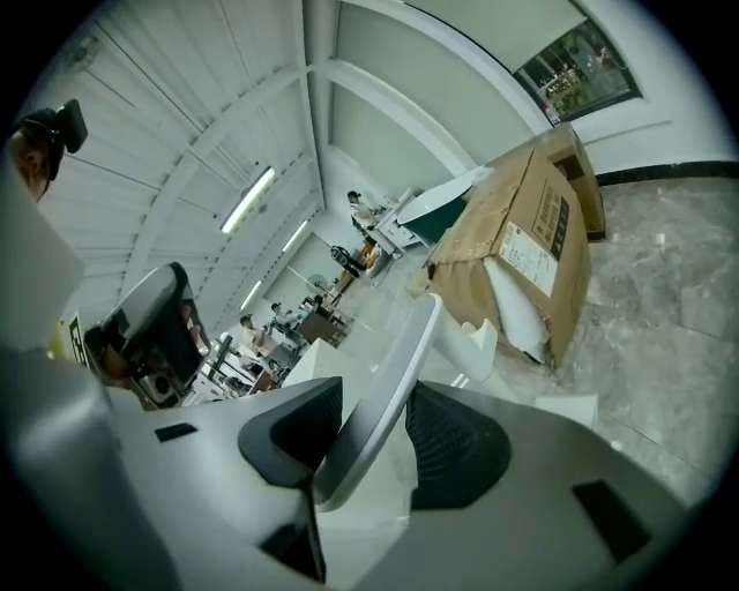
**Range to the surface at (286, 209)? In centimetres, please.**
385 cm

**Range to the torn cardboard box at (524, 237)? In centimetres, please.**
31 cm

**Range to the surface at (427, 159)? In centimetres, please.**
176 cm

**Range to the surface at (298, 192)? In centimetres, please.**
368 cm

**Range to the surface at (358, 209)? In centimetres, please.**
303 cm

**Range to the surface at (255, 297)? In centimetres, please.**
496 cm

